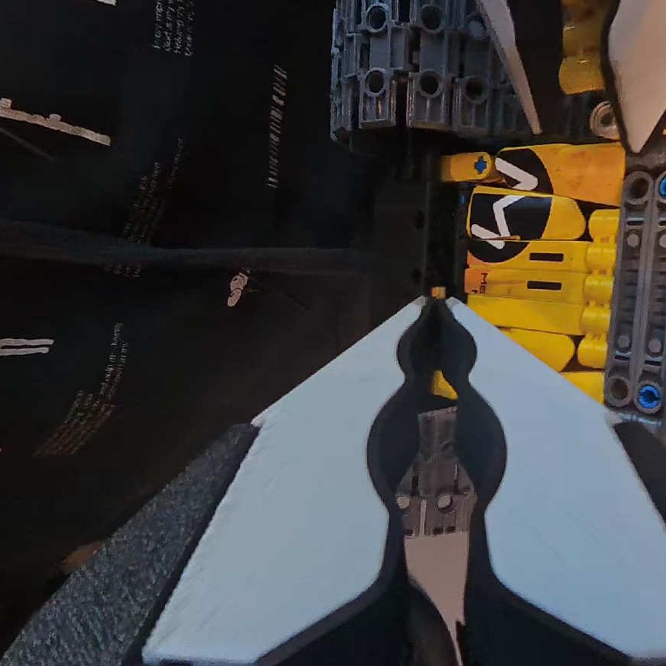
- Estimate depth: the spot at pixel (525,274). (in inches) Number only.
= 6
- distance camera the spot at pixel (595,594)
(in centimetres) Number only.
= 6
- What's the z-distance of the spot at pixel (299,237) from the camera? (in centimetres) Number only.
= 29
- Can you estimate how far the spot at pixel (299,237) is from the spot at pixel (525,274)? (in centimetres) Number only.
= 14
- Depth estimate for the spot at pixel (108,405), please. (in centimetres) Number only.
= 26
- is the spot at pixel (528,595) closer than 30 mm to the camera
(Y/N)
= N
